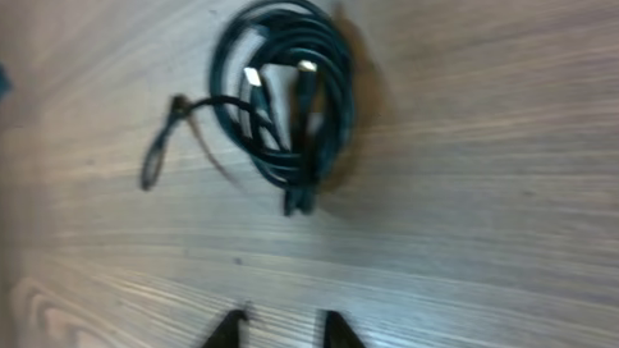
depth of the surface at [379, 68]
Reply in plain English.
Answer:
In this image, the depth of the surface at [379, 68] is roughly 27.1 cm.
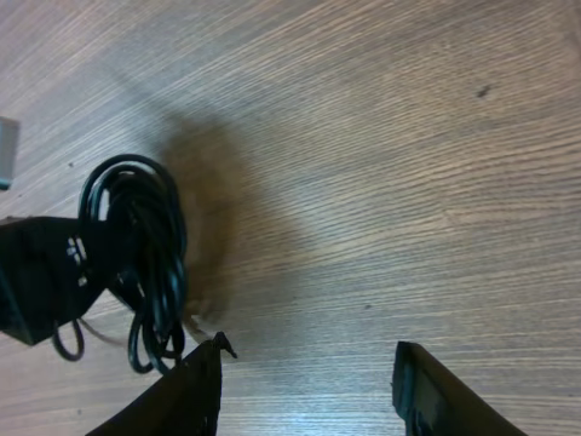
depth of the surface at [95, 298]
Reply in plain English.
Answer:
In this image, the depth of the surface at [95, 298] is roughly 25.4 cm.
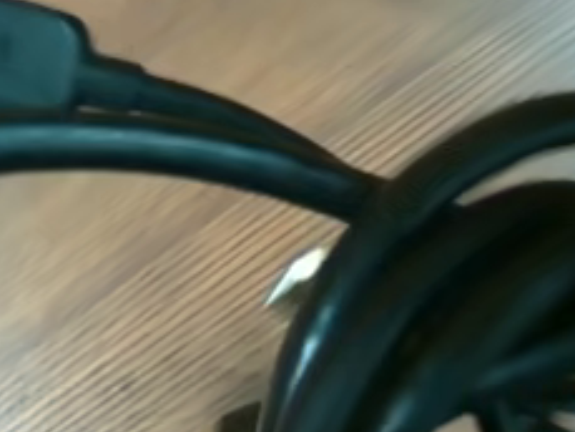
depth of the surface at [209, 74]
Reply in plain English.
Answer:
In this image, the depth of the surface at [209, 74] is roughly 23.3 cm.
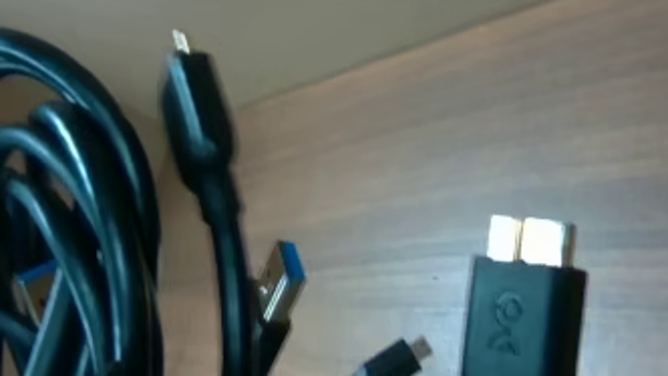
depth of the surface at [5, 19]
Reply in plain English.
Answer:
In this image, the depth of the surface at [5, 19] is roughly 87.0 cm.
